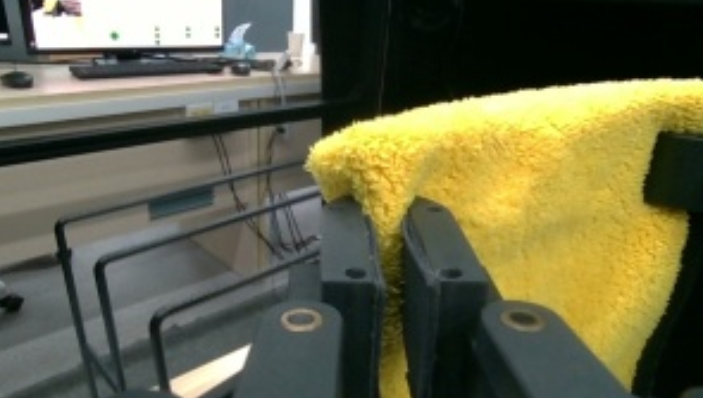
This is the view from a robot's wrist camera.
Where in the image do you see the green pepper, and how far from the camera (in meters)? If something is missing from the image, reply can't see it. can't see it
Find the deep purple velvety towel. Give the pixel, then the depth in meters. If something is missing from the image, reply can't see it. can't see it
